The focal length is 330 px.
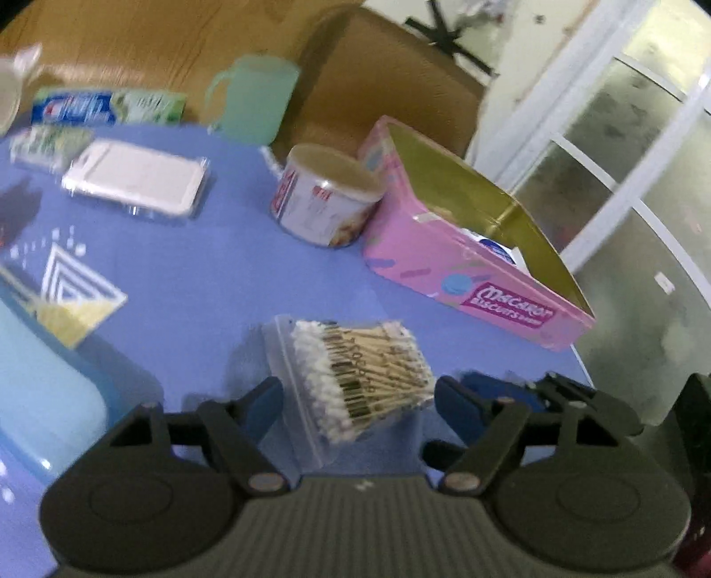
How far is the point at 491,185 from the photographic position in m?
0.522

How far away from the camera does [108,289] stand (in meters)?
0.137

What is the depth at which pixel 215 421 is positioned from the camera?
0.081 metres

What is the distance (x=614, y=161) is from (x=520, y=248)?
0.280m

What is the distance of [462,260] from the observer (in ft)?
0.847

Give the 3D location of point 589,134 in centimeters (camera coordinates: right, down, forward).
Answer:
(45.4, -34.3, 48.6)

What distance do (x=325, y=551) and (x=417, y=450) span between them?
5.69 inches

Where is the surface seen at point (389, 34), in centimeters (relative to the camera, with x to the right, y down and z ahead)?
(3.5, -37.8, 34.7)

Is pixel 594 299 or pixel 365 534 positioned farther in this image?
pixel 594 299

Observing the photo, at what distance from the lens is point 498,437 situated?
0.242 feet

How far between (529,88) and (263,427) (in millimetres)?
755

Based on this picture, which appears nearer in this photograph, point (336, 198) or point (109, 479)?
point (109, 479)

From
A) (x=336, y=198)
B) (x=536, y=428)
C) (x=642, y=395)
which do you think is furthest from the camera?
(x=642, y=395)

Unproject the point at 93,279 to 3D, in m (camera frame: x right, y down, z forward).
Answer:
(-0.146, -0.013, 0.134)

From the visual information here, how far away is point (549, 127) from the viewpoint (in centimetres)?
54.6

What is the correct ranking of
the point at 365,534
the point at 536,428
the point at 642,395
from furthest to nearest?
the point at 642,395 → the point at 536,428 → the point at 365,534

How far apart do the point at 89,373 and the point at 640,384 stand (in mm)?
663

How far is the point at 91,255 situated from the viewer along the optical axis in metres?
0.140

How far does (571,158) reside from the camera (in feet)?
1.729

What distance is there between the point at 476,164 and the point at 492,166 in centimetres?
3.6

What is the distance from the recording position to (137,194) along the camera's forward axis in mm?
172

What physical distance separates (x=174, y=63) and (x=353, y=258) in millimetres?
357

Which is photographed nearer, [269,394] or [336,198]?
[269,394]
